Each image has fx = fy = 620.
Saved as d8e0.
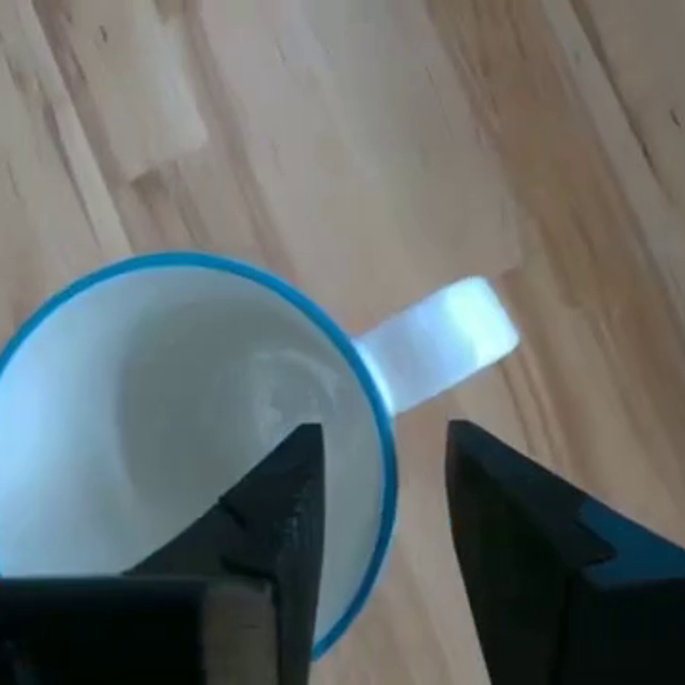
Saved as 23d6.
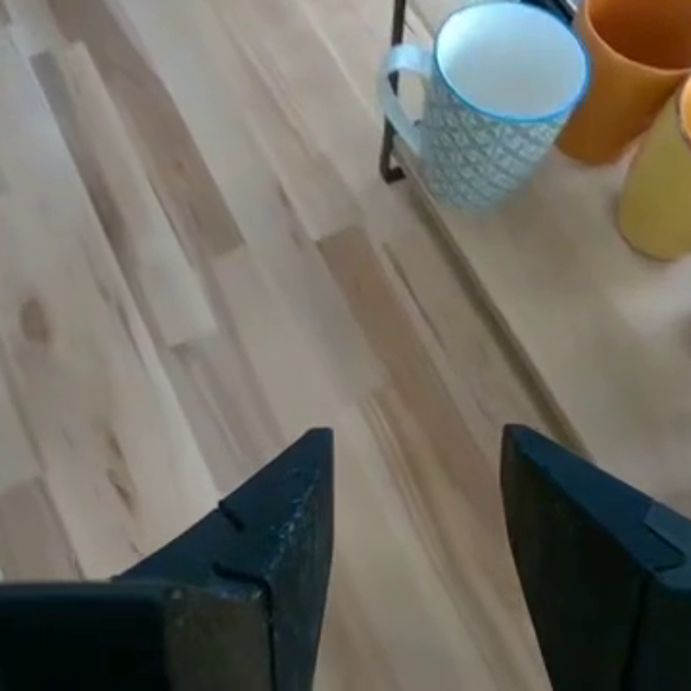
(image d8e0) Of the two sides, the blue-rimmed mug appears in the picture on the left.
